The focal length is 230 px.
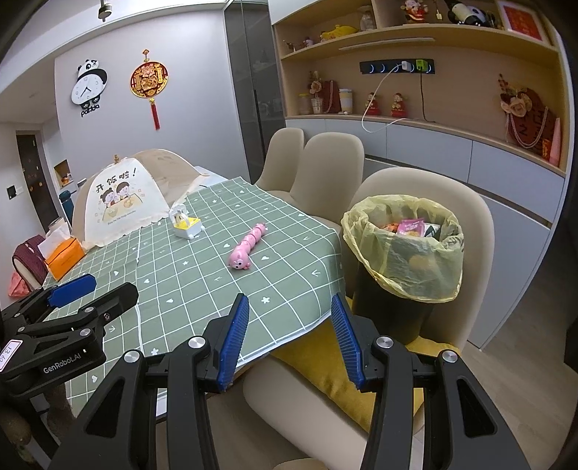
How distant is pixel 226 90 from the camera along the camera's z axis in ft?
6.287

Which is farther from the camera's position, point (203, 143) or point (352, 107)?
point (203, 143)

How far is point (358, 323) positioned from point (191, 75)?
2427mm

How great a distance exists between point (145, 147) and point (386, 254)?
222.0 cm

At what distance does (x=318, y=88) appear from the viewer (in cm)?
139.5

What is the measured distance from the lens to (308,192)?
1.215 meters

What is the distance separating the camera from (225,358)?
78mm

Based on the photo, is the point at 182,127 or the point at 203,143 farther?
the point at 203,143

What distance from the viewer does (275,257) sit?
1.429 feet

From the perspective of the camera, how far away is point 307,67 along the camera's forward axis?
53.74 inches

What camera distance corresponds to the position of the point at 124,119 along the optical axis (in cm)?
147.2

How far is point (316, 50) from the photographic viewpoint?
1.049m

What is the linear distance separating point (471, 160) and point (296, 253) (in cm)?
78.0

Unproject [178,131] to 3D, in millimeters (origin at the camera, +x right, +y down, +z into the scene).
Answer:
(-1068, -1003, 1843)

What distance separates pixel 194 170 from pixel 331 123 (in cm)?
78.6

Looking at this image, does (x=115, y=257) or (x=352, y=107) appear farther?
(x=352, y=107)

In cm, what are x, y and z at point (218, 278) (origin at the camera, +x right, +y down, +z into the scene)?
(-13.1, 7.9, 40.1)

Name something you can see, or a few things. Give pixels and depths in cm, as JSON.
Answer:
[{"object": "yellow bag", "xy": [403, 246], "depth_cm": 31.1}, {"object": "pink caterpillar toy", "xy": [249, 246], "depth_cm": 44.1}]
